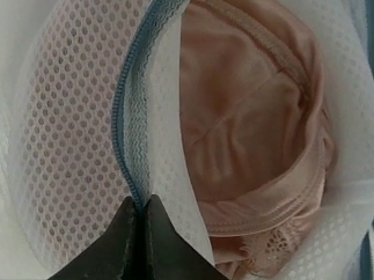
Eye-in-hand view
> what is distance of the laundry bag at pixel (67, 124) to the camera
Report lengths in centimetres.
17.4 centimetres.
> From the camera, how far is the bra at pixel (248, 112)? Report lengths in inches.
7.8 inches.
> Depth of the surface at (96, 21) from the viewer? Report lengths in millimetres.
169 millimetres.
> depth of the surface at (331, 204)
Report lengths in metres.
0.194 metres.
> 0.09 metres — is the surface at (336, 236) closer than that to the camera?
No.
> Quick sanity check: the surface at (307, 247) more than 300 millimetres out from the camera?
No.
